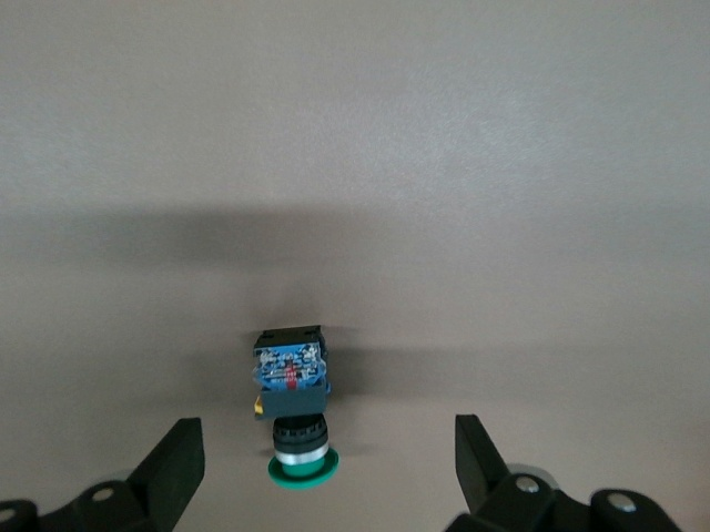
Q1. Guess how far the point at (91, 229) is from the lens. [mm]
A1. 218mm.

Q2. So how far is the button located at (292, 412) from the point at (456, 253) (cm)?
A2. 11.5cm.

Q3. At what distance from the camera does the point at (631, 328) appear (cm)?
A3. 23.1cm.

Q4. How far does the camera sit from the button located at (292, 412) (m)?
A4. 0.210m.

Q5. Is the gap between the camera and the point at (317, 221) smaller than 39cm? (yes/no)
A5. Yes.

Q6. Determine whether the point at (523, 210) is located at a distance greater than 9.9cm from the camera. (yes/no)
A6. Yes.

